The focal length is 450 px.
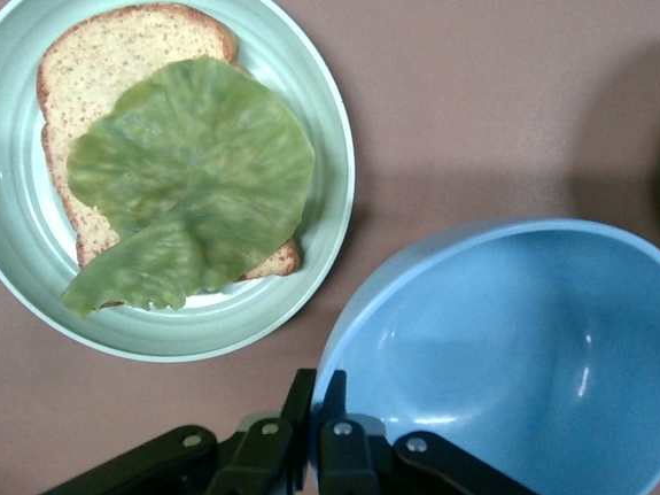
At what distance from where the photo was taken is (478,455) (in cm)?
17.5

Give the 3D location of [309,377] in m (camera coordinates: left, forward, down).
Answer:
(0.007, 0.154, 0.045)

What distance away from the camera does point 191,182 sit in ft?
0.718

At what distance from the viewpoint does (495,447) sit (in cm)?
17.5

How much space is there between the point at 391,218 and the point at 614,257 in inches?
4.98

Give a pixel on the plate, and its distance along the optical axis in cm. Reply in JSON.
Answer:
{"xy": [320, 250], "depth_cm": 23.7}

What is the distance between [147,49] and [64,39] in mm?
41

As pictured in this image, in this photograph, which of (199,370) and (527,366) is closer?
(527,366)

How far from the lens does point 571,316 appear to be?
165 millimetres

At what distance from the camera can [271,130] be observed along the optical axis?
0.214 metres

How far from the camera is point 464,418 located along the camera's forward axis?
7.21 inches

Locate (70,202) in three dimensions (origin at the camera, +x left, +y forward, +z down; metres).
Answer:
(0.131, 0.229, -0.023)

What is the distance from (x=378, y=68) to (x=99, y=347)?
209mm

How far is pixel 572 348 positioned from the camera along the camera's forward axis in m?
0.169

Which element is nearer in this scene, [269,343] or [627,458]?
[627,458]

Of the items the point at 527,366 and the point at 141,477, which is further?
the point at 527,366

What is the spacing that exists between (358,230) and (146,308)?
0.386 feet

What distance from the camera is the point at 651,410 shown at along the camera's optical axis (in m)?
0.142
